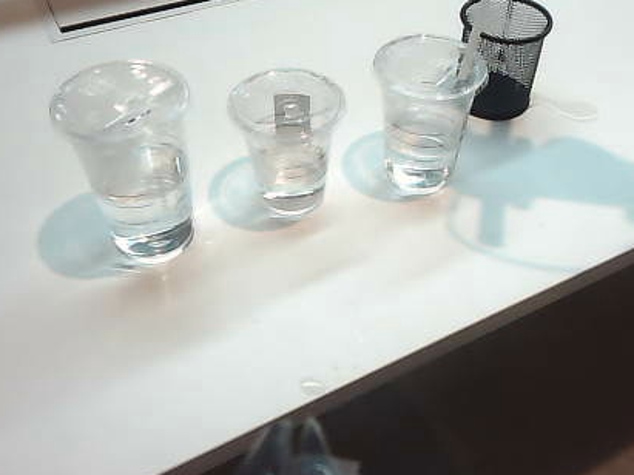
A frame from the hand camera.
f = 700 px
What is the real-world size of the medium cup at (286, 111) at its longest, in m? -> Estimated 0.120 m.
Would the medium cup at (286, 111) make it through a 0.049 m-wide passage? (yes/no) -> No.
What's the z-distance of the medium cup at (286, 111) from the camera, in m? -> That's 0.578 m.
